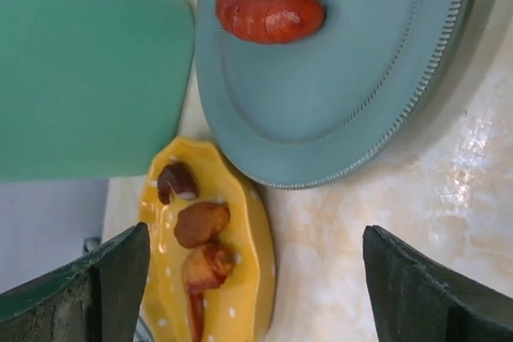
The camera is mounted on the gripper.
Q: Compute the offset of the red sausage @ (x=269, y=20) from the fingertips (where they meet when closed) in the camera frame, x forward, y left, z up, in centimetres.
A: (10.1, -0.5, 10.9)
